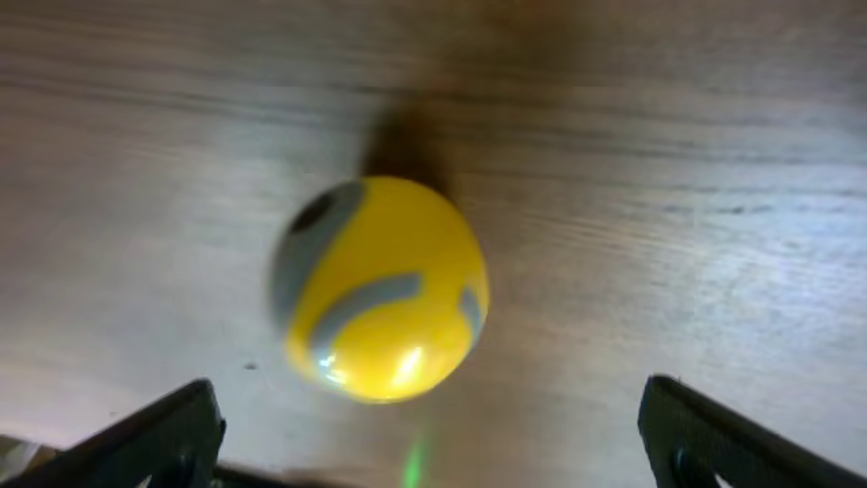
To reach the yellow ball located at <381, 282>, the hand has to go left.
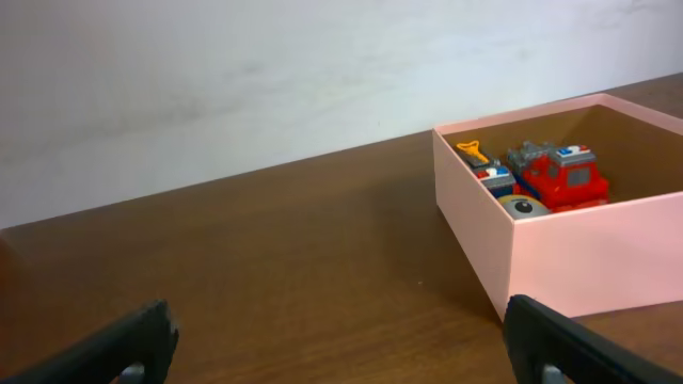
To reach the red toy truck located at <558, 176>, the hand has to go right.
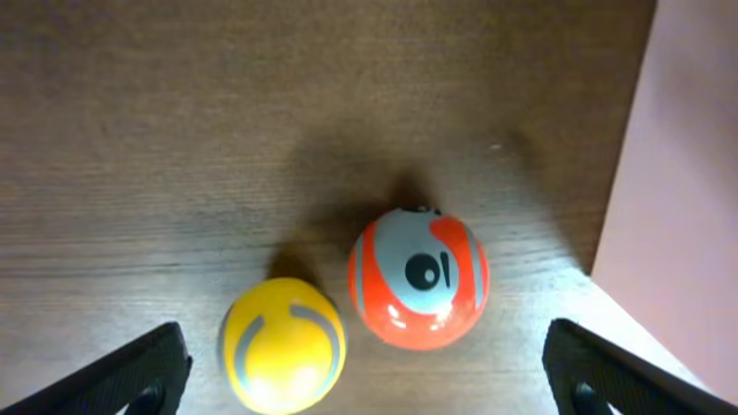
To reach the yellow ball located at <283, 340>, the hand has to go left.
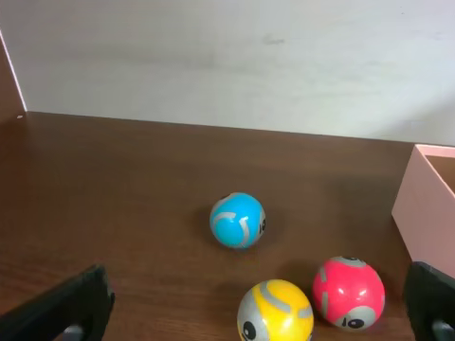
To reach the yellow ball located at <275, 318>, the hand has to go right.
